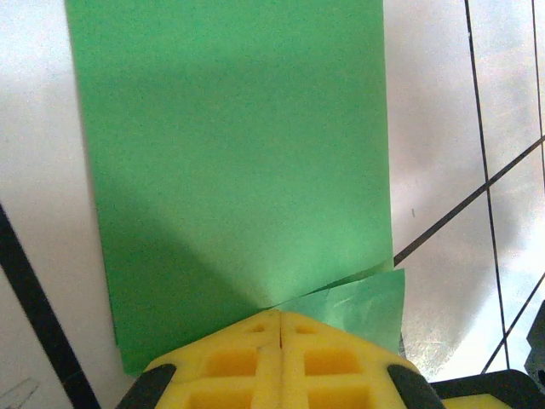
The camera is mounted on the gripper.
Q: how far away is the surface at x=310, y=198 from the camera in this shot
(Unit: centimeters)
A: The depth is 10.2 cm.
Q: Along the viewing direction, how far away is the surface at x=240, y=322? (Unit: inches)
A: 3.2 in or so.
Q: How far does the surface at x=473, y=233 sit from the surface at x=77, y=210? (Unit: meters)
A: ~0.181 m
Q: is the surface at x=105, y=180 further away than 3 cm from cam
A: yes
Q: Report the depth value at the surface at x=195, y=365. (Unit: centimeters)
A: 6.4 cm from the camera.
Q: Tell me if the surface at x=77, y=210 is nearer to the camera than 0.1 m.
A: yes
